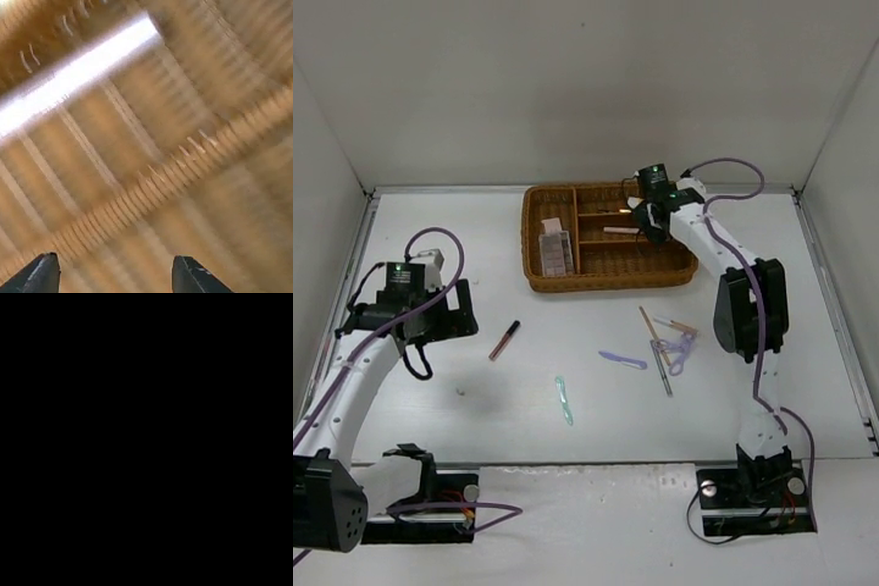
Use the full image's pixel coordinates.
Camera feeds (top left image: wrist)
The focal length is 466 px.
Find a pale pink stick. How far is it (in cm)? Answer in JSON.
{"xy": [49, 91], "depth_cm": 23.0}
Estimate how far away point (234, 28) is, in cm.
20.3
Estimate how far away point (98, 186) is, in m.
0.243
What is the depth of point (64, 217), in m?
0.254
